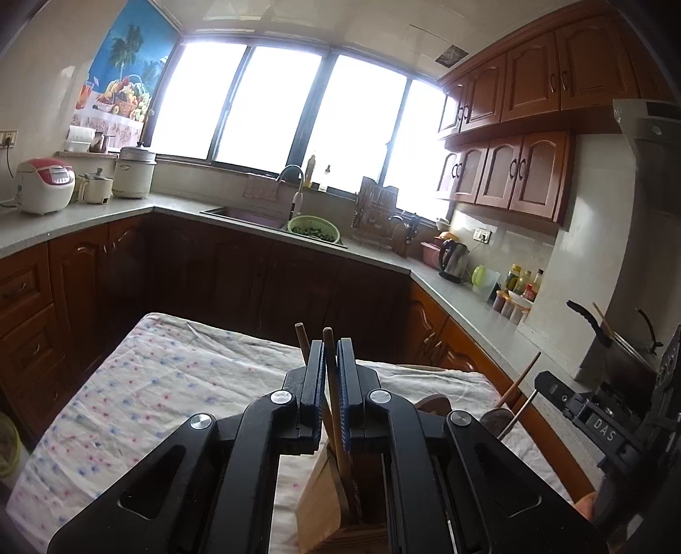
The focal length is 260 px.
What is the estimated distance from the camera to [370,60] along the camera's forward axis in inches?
60.75

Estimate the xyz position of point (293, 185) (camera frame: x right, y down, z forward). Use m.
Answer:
(-0.233, -0.634, 1.681)

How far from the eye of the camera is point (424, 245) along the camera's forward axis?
5.708 ft

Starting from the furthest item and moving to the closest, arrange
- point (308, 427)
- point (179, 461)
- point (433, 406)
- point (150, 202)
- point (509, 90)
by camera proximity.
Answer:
point (150, 202) → point (509, 90) → point (433, 406) → point (308, 427) → point (179, 461)

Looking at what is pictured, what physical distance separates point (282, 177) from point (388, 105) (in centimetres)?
105.0

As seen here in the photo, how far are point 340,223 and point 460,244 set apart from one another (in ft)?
2.661

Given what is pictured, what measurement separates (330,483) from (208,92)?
2391 millimetres

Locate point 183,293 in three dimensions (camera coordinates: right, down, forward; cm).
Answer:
(-80.1, 7.6, 130.9)

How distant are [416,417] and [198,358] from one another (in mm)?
400

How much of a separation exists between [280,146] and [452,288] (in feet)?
5.088

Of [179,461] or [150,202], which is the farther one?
[150,202]

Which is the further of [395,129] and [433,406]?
[395,129]

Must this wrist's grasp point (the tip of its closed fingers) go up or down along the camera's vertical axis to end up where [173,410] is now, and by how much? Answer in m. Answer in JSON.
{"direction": "down", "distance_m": 0.134}

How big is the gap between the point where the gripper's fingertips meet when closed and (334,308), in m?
1.257

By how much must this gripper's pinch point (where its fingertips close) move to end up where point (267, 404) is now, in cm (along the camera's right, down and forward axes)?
(-1.8, 0.3, -5.8)

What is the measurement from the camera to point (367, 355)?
1.470 metres

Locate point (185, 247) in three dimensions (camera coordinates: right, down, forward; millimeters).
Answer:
(-739, -168, 1220)

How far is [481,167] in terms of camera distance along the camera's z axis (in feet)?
4.023

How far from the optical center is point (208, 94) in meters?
1.577

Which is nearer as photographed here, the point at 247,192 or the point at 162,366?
the point at 162,366

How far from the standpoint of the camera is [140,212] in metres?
1.033

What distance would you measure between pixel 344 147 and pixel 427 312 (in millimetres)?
1396

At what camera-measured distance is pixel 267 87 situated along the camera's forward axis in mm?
1625

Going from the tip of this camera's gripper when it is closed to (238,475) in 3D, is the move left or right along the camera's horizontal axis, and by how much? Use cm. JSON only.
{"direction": "left", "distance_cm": 2.0}

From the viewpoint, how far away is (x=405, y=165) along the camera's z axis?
1.886m

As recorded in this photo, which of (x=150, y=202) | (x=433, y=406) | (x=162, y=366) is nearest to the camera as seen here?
(x=433, y=406)

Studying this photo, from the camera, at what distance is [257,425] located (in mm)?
63
